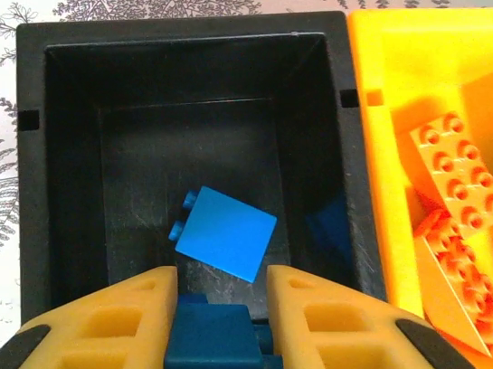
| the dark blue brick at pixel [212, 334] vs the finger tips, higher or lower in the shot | lower |
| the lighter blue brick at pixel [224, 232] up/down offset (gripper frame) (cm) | 3.0 down |
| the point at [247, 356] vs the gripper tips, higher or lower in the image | lower |
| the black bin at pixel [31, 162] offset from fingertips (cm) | 6.2 to the left, 1.9 up and 3.3 forward |
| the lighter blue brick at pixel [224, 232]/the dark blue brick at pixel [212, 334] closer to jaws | dark blue brick |
